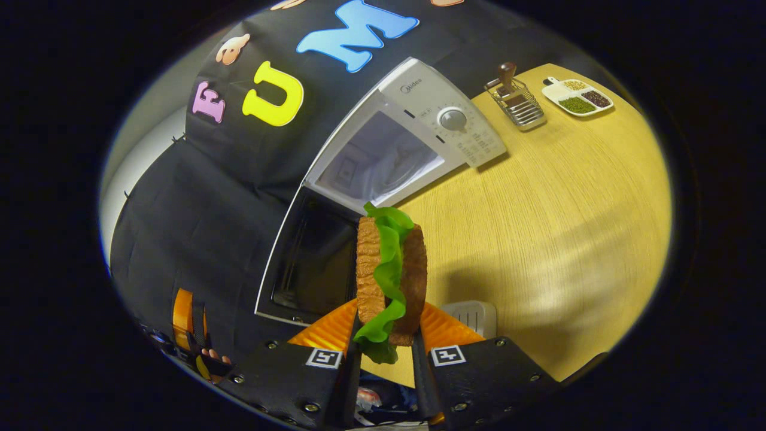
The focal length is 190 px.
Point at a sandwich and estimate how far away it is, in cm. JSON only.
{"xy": [392, 262], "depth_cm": 10.2}
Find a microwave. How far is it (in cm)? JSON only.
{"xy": [413, 130], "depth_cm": 30.4}
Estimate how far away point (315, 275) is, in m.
0.323
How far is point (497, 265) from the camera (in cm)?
22.5
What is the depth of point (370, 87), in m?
0.496
